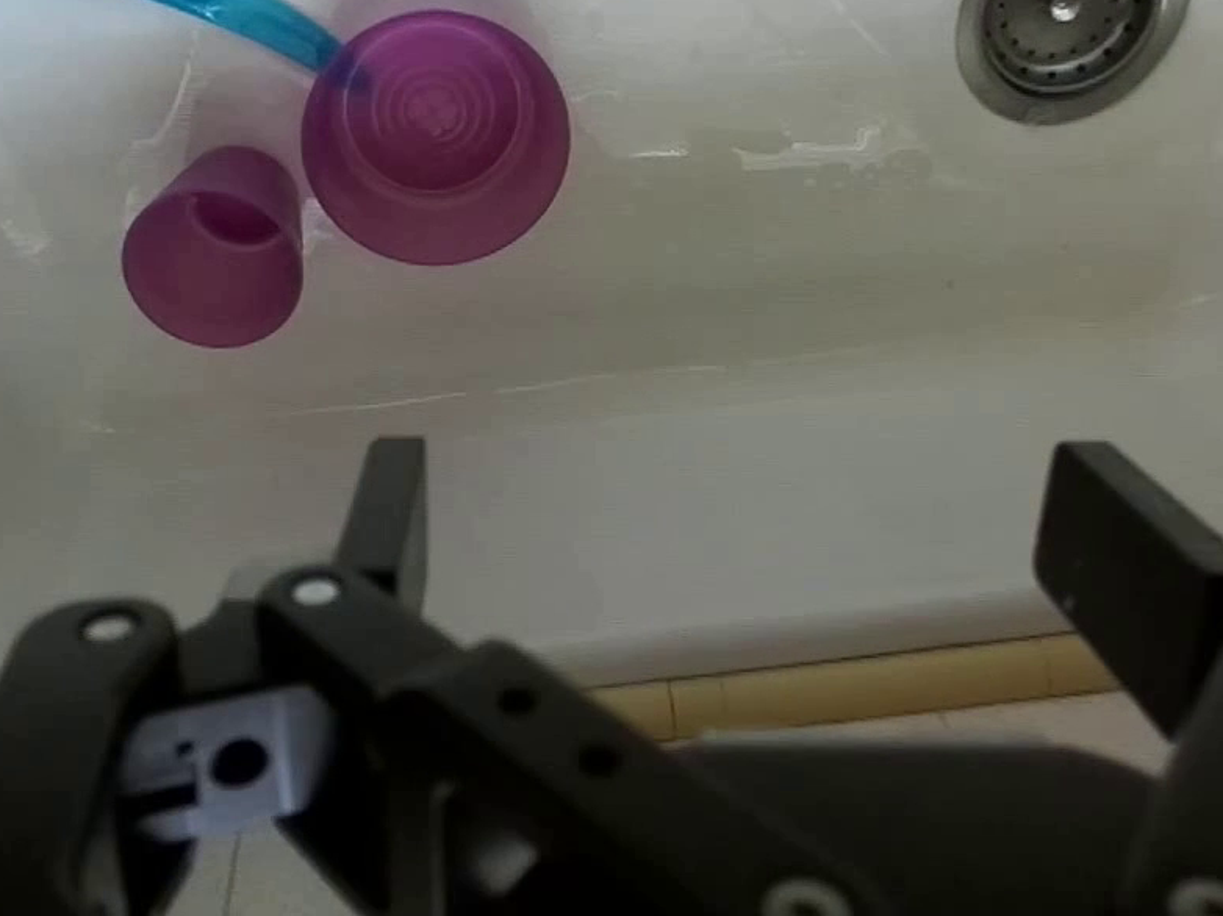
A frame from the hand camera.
Horizontally in the image, is the purple cup on the left or the right of the purple bowl @ (441, 230)?

left

The white sink @ (754, 510) is fixed in place; which horizontal direction should the purple bowl @ (441, 230) be shifted to reach it?

right

width of the purple cup less than 100 mm?

Yes

